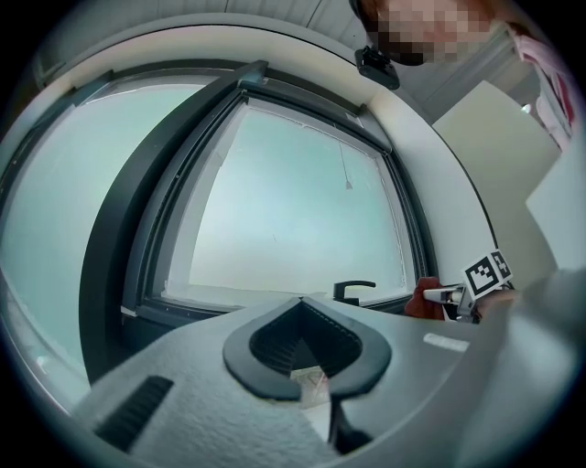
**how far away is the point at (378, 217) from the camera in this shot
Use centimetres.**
52

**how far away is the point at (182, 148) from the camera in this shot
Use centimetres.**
23

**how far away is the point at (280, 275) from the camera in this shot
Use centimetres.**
31

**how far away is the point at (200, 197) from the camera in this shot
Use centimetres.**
29

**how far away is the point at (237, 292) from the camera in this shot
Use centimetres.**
26

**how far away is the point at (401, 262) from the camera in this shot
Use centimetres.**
50

